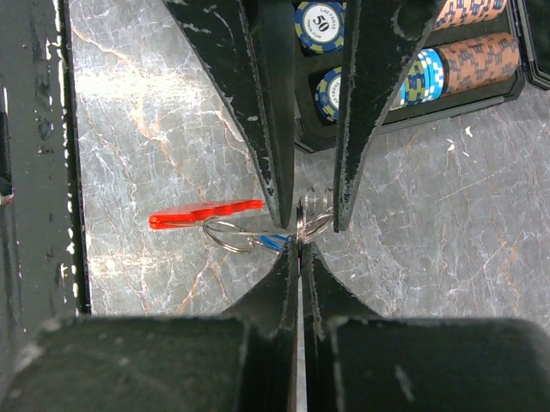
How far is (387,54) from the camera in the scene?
78mm

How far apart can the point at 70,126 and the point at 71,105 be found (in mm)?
17

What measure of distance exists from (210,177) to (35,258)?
0.148m

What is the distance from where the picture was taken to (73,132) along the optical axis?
302 mm

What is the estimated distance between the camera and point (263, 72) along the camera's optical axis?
0.089 metres

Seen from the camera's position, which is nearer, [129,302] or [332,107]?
[332,107]

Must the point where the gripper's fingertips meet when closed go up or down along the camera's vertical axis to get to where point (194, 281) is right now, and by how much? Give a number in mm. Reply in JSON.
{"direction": "down", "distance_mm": 47}

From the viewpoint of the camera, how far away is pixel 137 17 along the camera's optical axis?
30.3 centimetres

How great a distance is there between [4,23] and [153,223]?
18.0 centimetres

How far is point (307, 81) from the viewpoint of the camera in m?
0.269

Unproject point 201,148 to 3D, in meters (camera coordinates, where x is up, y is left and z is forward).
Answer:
(0.048, 0.060, 0.316)

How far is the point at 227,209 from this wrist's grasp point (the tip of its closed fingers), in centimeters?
17.9

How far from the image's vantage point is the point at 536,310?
37.5cm

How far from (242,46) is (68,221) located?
0.901 feet

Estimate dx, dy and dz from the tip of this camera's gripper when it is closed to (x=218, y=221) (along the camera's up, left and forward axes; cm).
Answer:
(0.4, 5.7, 16.7)

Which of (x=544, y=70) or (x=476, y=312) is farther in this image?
(x=476, y=312)

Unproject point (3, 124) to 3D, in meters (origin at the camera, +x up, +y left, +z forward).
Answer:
(0.061, 0.202, 0.293)

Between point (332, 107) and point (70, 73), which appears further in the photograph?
point (70, 73)

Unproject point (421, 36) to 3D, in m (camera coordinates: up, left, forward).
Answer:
(0.035, -0.030, 0.074)

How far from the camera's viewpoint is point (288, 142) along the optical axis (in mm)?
122

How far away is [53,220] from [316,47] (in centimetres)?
24.1

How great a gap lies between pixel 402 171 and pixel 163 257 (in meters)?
0.227

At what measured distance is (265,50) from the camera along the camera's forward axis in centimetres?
8.8

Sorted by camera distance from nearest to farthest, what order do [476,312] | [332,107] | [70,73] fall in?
[332,107], [70,73], [476,312]

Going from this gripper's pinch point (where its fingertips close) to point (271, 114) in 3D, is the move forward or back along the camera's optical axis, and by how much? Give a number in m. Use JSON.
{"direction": "back", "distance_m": 0.050}

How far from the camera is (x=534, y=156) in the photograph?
14.34 inches

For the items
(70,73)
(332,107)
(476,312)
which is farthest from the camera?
(476,312)
